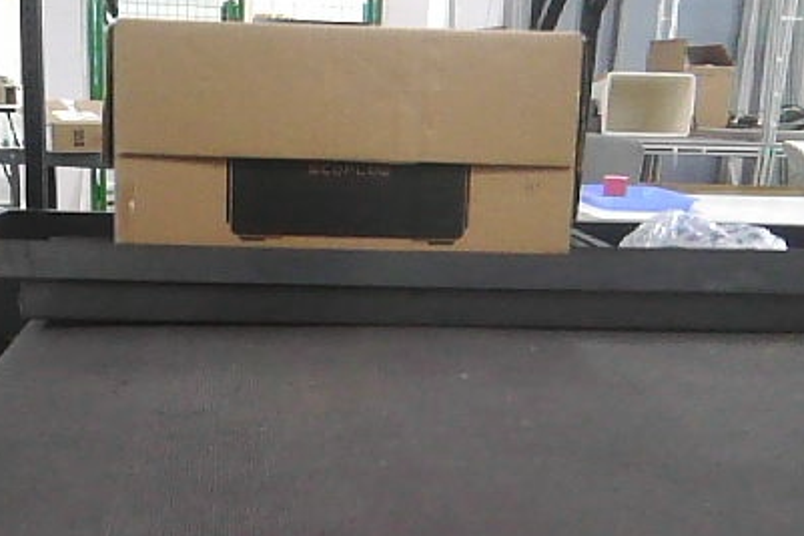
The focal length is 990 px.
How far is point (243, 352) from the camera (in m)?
0.894
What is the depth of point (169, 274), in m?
0.964
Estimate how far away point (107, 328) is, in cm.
97.1
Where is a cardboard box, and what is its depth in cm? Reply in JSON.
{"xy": [281, 135], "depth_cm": 96.6}
